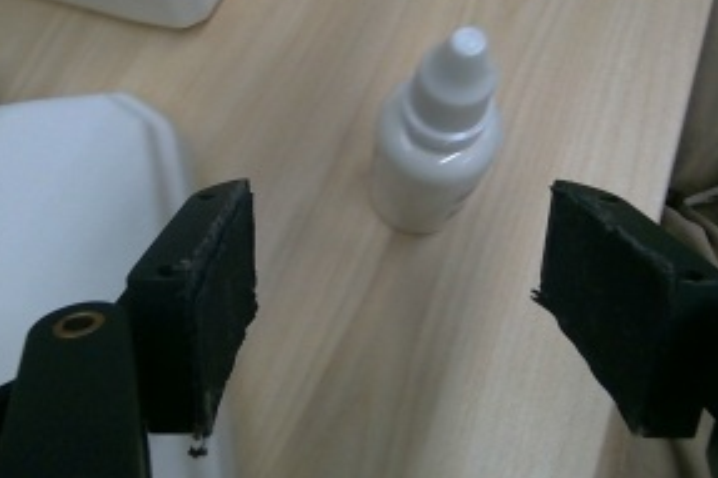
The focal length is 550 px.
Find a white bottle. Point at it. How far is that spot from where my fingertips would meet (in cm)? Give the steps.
Where the fingertips would meet: pixel (399, 219), depth ≈ 11.4 cm
White bottle: pixel (439, 136), depth ≈ 11.8 cm
Ahead = object depth - fingertip depth = 11.8 - 11.4 = 0.4 cm
Right of the fingertips ≈ 0.9 cm
Down from the fingertips ≈ -1.8 cm
Straight-line distance = √(ahead² + right² + down²) = √(0.4² + 0.9² + (-1.8)²) = 2.1 cm
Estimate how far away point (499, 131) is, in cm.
13.1
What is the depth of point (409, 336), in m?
0.164
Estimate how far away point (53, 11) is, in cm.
20.2
